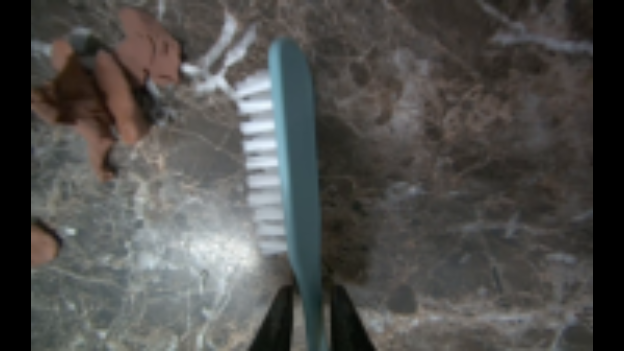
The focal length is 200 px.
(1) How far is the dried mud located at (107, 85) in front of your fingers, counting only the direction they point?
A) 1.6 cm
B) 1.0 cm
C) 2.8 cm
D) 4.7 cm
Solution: C
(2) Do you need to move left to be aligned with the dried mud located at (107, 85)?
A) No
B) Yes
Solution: B
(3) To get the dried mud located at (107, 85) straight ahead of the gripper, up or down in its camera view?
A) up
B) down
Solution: A
